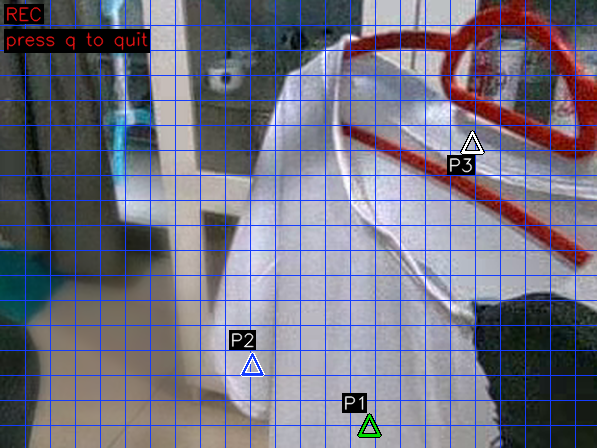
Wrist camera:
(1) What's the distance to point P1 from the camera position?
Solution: about 41.8 centimetres
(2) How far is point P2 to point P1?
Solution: about 11.4 centimetres
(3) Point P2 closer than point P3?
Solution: no
